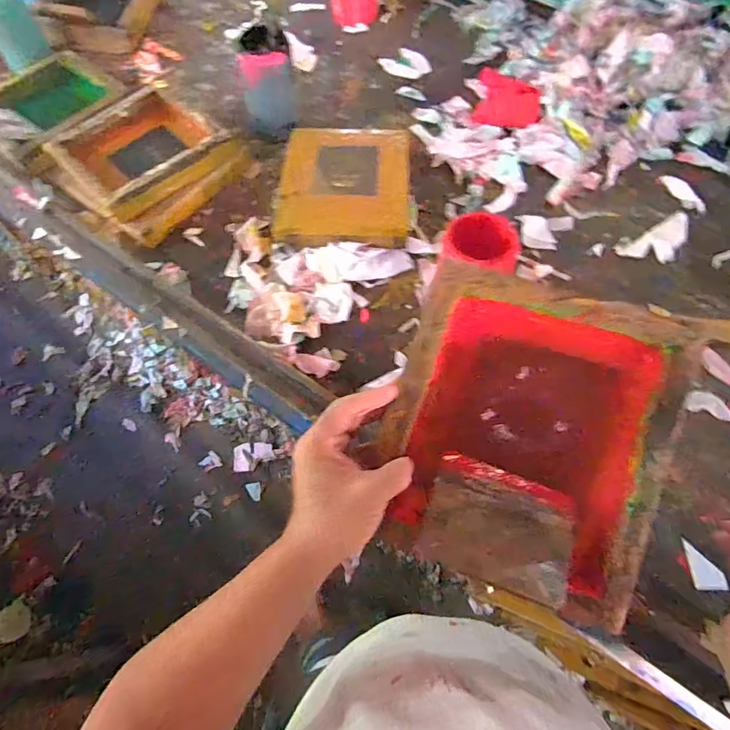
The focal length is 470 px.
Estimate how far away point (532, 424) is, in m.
0.373
